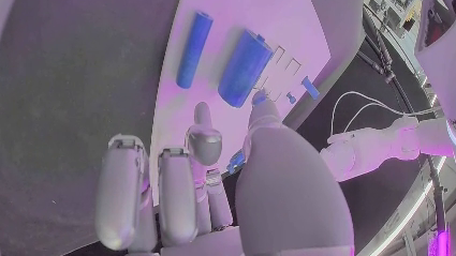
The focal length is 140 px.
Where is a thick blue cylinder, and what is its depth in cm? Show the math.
Position in the image: (202, 24)
Opposite edges: (181, 86), (205, 13)
Apparent size = sqrt((205 - 181)^2 + (86 - 13)^2) = 77 px
Real size: about 4.9 cm
Depth = focal length * real size / apparent size = 140 * 4.9 / 77 = 8.9 cm
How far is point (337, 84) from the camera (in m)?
0.620
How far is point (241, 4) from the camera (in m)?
0.100
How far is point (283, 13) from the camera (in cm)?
12.9
